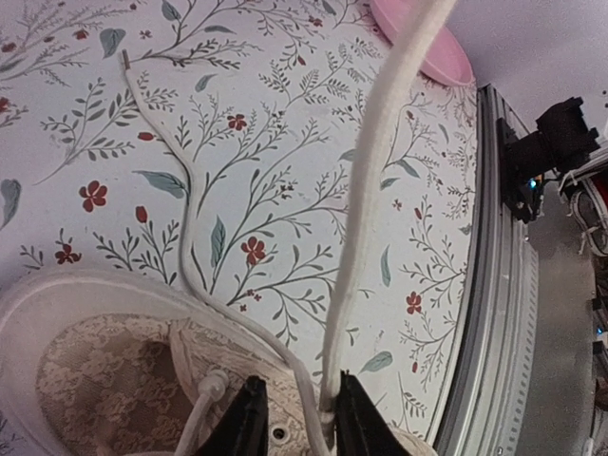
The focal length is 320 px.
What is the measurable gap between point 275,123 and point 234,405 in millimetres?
191

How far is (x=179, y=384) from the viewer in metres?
0.114

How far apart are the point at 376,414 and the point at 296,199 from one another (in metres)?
0.157

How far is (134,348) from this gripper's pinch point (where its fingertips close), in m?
0.062

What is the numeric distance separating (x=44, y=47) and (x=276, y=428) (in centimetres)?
26.3

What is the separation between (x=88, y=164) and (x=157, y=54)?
9.8cm

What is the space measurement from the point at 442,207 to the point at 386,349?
0.500 feet

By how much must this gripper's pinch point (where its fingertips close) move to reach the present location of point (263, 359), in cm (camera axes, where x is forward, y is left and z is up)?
(3.2, 1.6, -0.4)

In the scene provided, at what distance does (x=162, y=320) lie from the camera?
107 millimetres

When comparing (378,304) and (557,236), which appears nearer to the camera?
(378,304)

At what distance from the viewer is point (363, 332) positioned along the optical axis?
0.667 feet

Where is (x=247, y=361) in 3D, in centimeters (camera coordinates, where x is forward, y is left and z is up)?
(12.0, 2.1, -5.5)

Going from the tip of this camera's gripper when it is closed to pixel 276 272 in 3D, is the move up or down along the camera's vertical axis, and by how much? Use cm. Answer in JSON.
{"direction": "up", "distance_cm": 2.3}

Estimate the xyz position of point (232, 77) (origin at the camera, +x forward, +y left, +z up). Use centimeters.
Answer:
(21.9, 5.1, 10.7)

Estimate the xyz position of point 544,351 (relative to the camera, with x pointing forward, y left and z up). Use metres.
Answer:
(0.330, -0.329, -0.172)

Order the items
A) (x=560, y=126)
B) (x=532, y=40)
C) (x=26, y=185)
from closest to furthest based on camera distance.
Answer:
(x=26, y=185) → (x=560, y=126) → (x=532, y=40)

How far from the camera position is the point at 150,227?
0.524 feet

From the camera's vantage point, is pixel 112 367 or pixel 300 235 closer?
pixel 112 367

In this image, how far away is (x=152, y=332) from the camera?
103mm

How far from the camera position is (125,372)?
0.103 metres

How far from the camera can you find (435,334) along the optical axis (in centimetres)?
23.5

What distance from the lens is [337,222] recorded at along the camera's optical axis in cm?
22.2

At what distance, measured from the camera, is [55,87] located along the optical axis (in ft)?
0.492

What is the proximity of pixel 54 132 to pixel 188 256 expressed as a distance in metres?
0.110

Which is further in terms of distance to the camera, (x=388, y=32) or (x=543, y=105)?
(x=543, y=105)

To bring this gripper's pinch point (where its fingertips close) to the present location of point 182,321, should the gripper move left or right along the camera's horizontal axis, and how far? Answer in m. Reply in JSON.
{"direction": "left", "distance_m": 0.045}

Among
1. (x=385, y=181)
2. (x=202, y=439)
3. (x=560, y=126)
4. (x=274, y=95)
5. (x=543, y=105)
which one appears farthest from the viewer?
(x=543, y=105)
